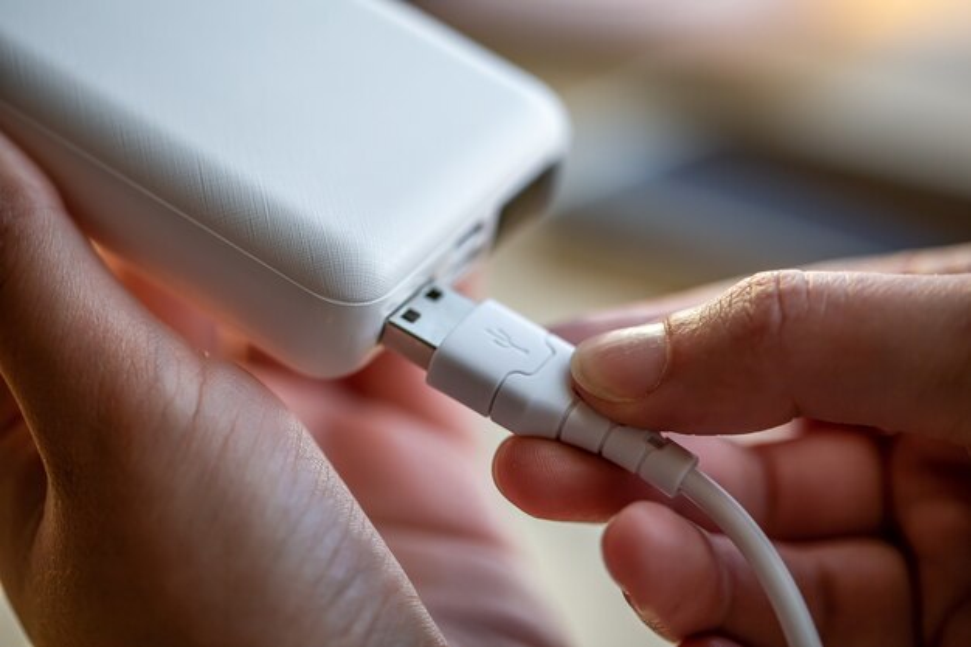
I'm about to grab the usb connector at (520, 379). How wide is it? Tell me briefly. Best guess: 1.4 cm.
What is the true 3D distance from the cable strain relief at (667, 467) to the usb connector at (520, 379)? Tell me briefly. I'd say 2.3 cm.
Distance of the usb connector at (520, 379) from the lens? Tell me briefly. I'd say 23.0 cm.
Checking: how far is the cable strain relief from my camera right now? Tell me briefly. I'd say 22.6 cm.
